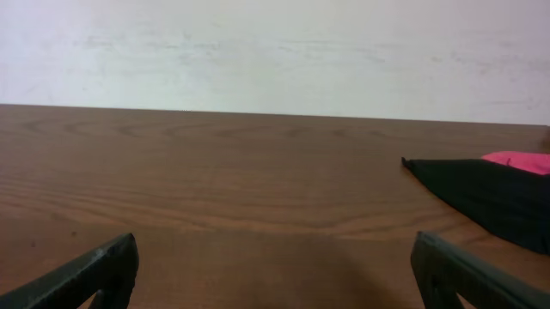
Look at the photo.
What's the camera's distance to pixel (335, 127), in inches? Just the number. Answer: 22.0
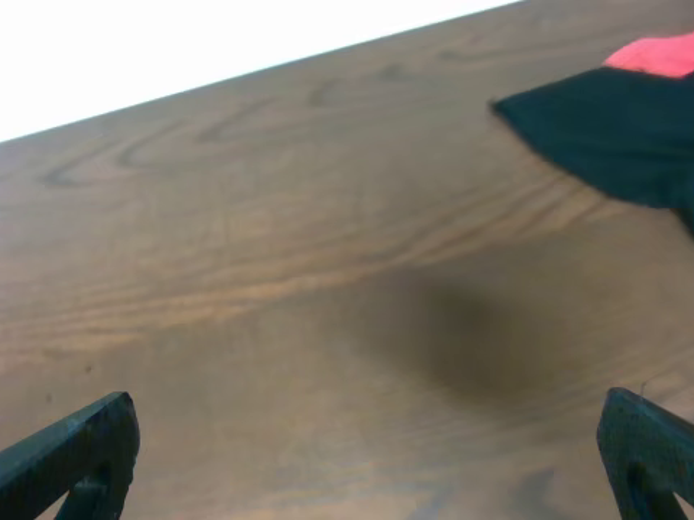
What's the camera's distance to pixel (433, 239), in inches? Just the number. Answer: 16.6
